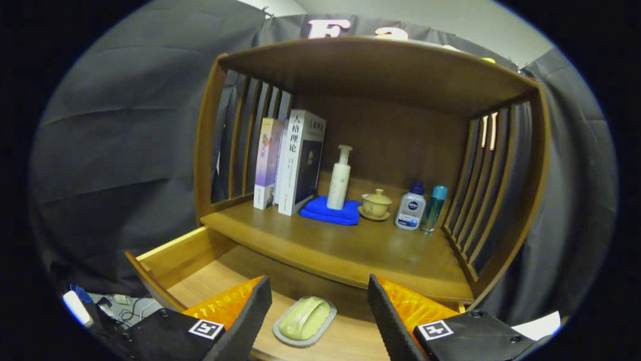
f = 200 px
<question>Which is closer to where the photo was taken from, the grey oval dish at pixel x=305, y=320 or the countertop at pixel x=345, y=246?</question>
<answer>the grey oval dish</answer>
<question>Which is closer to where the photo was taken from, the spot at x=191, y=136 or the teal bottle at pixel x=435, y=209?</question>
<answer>the teal bottle at pixel x=435, y=209</answer>
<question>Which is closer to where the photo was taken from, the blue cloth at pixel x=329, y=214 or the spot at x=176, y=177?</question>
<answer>the blue cloth at pixel x=329, y=214</answer>
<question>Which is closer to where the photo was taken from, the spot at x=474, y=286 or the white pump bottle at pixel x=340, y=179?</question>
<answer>the spot at x=474, y=286</answer>
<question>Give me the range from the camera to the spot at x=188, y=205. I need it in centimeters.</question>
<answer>81.8 centimeters</answer>
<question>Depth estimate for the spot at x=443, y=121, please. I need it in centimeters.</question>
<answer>47.0 centimeters</answer>
